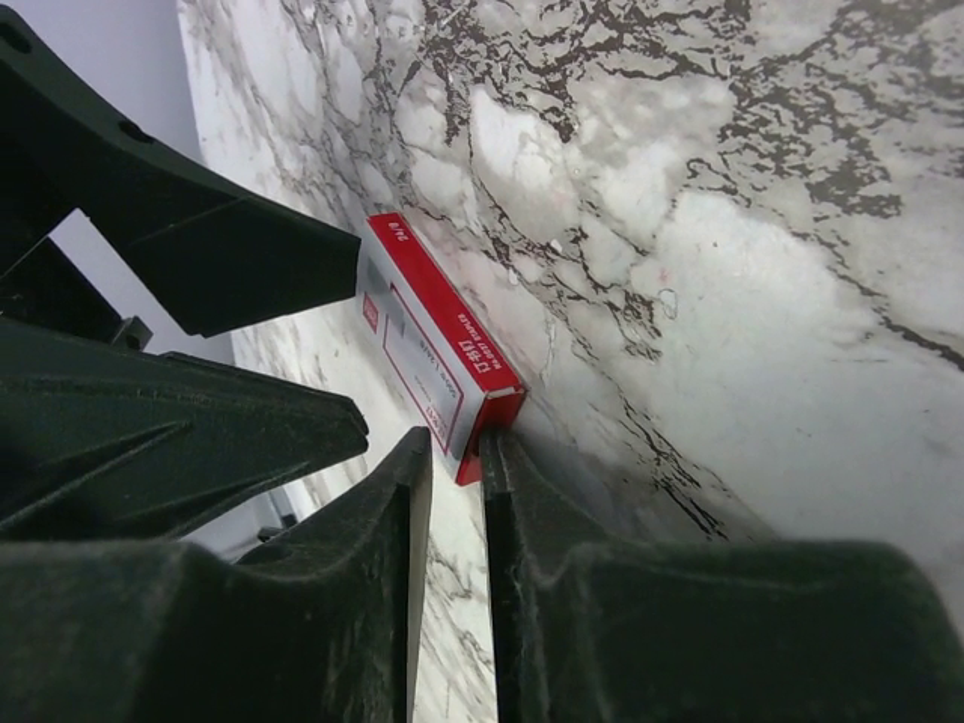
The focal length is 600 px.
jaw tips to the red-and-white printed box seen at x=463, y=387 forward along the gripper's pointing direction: 0.6cm
